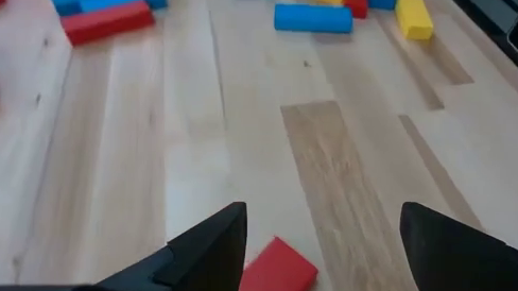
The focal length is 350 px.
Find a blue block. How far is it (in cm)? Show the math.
Pixel: (318, 18)
Opposite edges: (275, 16), (351, 20)
Apparent span = sqrt((351 - 275)^2 + (20 - 16)^2) = 76 px
True span: about 7.3 cm
Distance from the camera = focal length * true span / apparent span = 350 * 7.3 / 76 = 33.6 cm
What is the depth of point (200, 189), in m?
0.221
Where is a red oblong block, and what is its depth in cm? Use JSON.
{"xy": [351, 2], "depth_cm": 34.7}
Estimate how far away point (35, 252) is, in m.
0.189
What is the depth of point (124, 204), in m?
0.211
